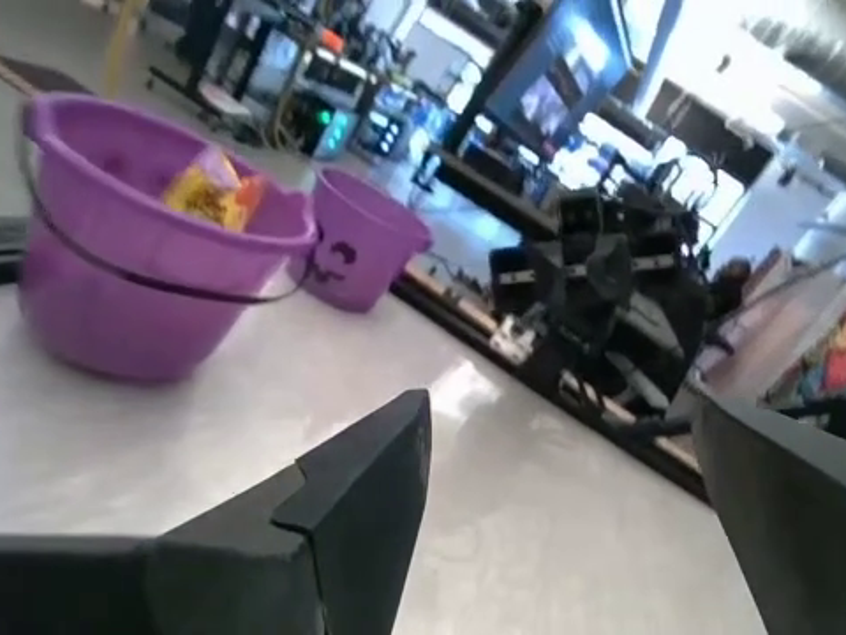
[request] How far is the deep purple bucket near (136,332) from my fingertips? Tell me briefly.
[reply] Measured from the fingertips, the deep purple bucket near (136,332) is 32.5 cm away.
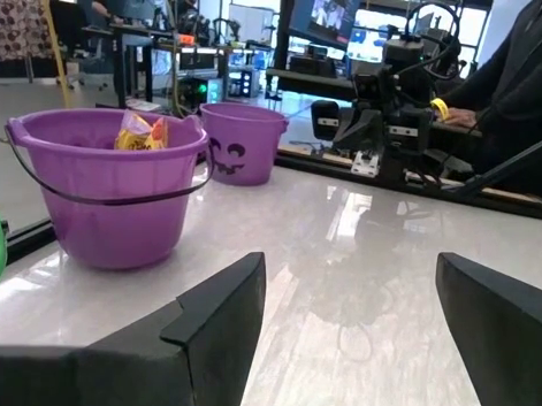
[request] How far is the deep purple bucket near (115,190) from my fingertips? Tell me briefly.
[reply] Measured from the fingertips, the deep purple bucket near (115,190) is 27.5 cm away.
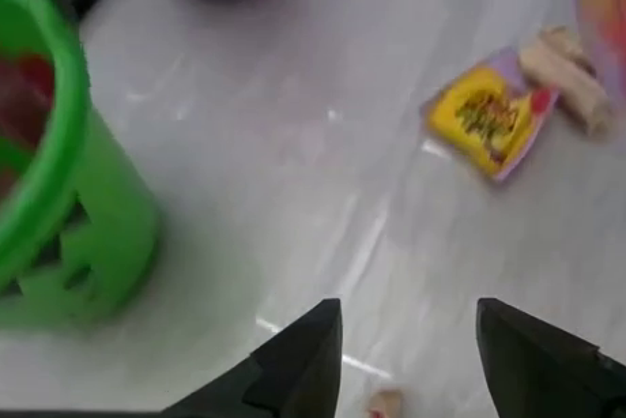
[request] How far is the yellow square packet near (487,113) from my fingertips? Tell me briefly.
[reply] Measured from the fingertips, the yellow square packet near (487,113) is 22.2 cm away.
